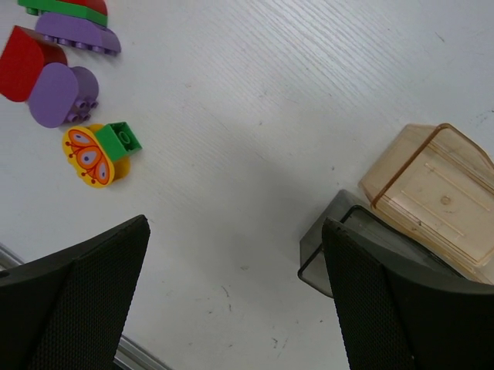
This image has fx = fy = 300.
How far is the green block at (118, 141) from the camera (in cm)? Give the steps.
Physical size ~ 3.3 cm
Endpoints: (108, 124), (127, 155)
Size in the image = sqrt((127 - 108)**2 + (155 - 124)**2) = 36 px
Distance = focal length * physical size / size in the image = 300 * 3.3 / 36 = 27.5 cm
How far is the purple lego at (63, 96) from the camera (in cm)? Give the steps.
Physical size ~ 5.2 cm
Endpoints: (63, 65), (63, 122)
Size in the image = 122 - 65 = 57 px
Distance = focal length * physical size / size in the image = 300 * 5.2 / 57 = 27.4 cm
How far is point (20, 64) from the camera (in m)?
0.27
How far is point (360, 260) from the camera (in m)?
0.10
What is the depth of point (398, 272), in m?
0.08
